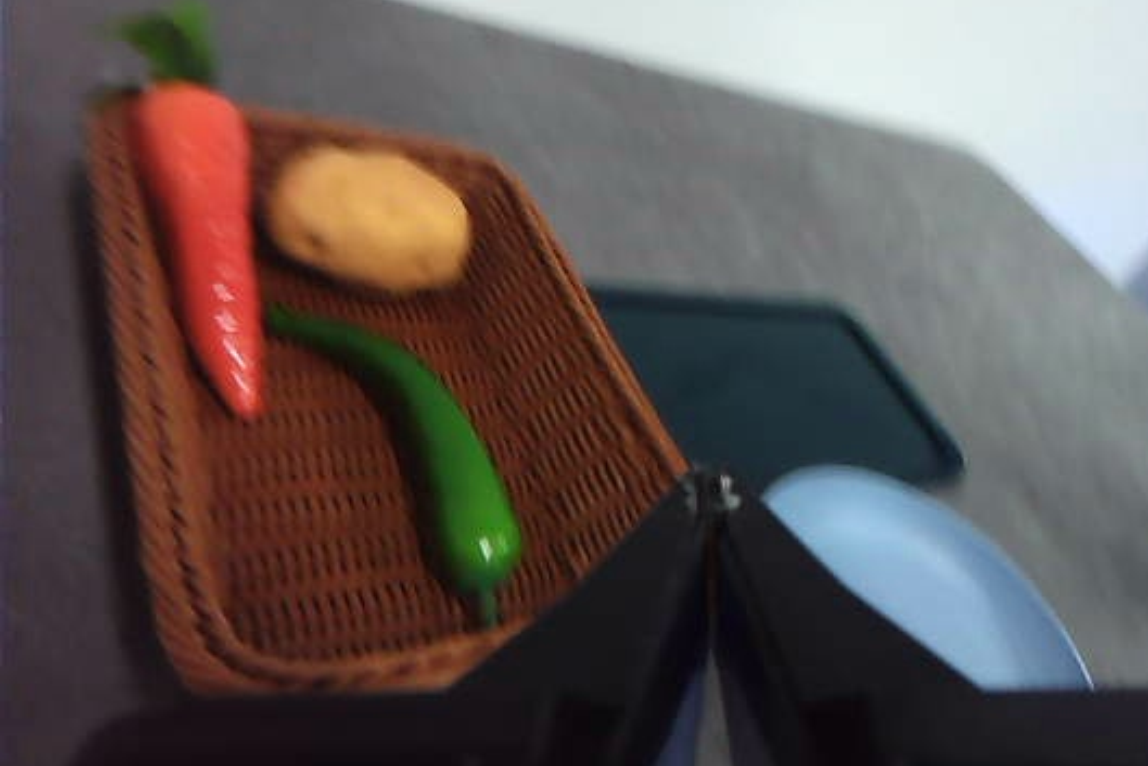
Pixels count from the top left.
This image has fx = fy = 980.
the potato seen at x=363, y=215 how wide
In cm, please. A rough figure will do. 6 cm.
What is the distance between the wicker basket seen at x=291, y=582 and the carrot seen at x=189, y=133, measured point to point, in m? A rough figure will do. 0.19 m.
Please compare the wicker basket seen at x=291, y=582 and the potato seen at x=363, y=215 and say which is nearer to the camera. The wicker basket.
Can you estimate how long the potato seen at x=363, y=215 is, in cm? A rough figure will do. 9 cm.
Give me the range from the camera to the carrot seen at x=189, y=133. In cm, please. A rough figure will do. 40 cm.
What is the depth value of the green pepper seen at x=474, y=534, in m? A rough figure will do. 0.36 m.
